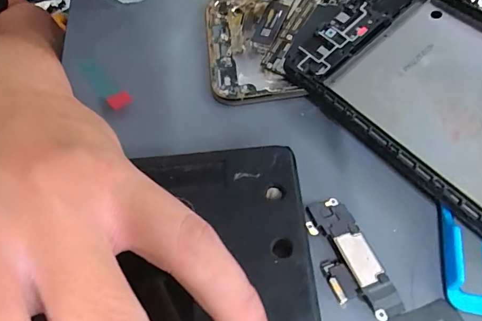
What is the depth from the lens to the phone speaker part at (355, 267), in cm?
13.9
